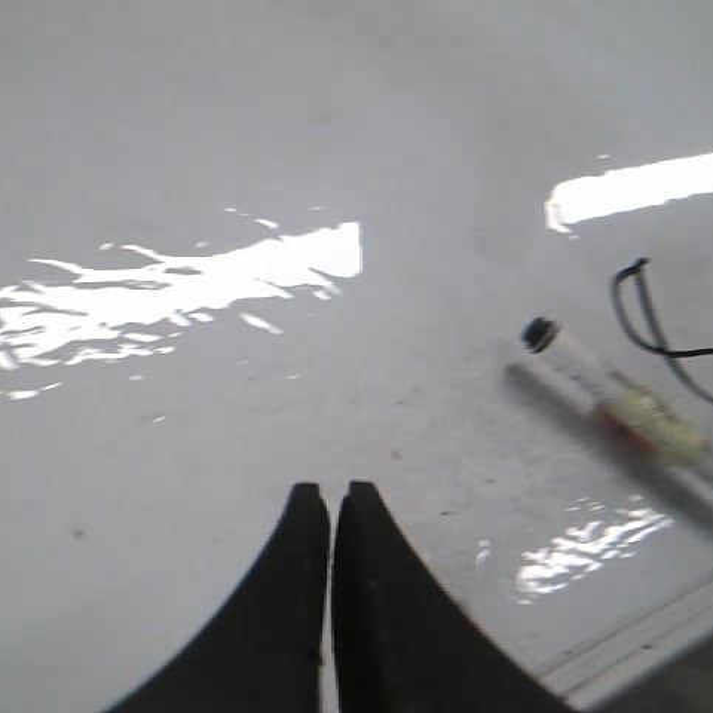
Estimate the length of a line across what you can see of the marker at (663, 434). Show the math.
Real span ≈ 1.9 cm
Edge pixels: (649, 452), (678, 416)
Span in the image = √((678 - 649)² + (452 - 416)²) = 46 px
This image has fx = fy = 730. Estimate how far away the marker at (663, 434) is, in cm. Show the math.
Depth = focal length · real span / span in the image = 730 · 1.9 / 46 = 30.2 cm
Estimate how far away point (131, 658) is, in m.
0.211
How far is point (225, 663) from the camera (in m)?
0.067
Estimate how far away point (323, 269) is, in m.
0.299
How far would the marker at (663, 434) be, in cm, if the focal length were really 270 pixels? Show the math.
Depth = focal length · real span / span in the image = 270 · 1.9 / 46 = 11.2 cm
